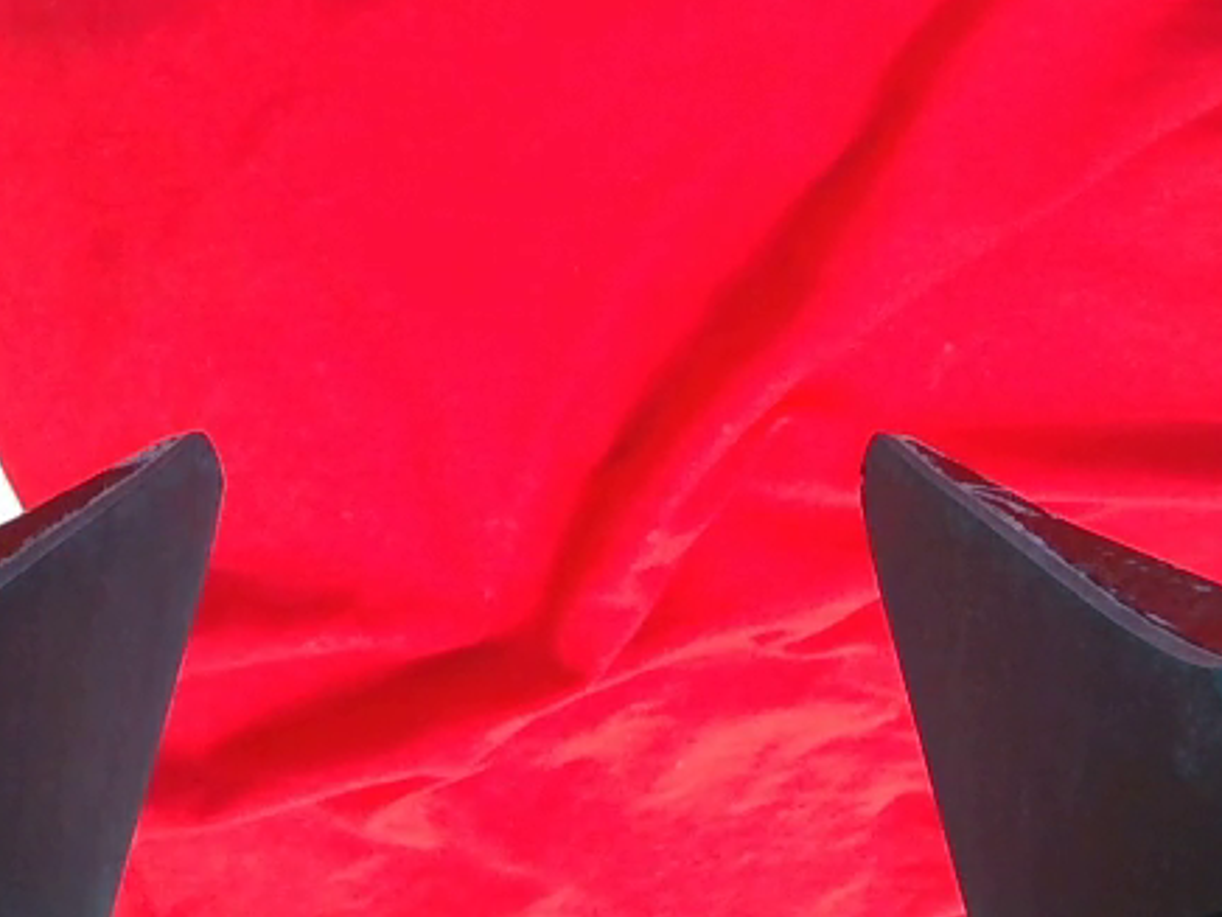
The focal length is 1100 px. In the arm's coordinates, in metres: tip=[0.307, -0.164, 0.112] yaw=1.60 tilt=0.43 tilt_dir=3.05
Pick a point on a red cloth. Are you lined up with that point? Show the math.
Red cloth: pixel (550, 85)
Going straight down, the gripper lands at: (516, 210)
Error right in the picture ≈ 0.007 m
Error up in the picture ≈ 0.027 m
Picture right, in the arm's axes = (cos(yaw), sin(yaw)) = (cos(1.60), sin(1.60)) = (-0.029, 1.000)
Picture up, in the arm's axes = (-sin(yaw), cos(yaw)) = (-1.000, -0.029)
Move = error right × picture right + error up × picture up = 0.007 × (-0.029, 1.000) + 0.027 × (-1.000, -0.029) = (-0.027, 0.006) m
Goal = tip + move = (0.307, -0.164) + (-0.027, 0.006) = (0.280, -0.158) m
Distance to move = √((-0.027)² + 0.006²) = 0.028 m
Lined up (within 0.02 m)? 0.028 ≥ 0.02, so no
